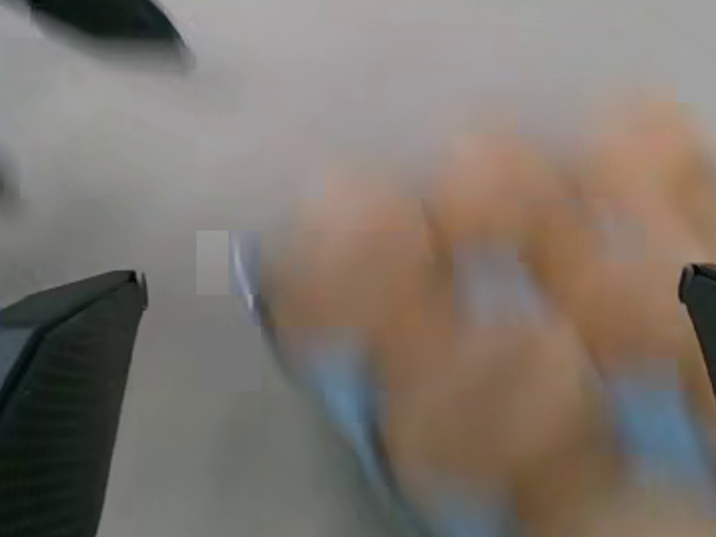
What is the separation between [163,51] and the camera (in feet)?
0.802

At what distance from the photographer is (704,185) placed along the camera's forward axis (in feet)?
0.769

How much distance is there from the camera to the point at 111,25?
0.240m

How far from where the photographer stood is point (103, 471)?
0.088 metres

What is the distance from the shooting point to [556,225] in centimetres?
21.7

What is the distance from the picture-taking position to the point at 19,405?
6.7cm

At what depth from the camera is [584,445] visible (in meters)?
0.156

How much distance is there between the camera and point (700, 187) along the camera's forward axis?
0.233 m
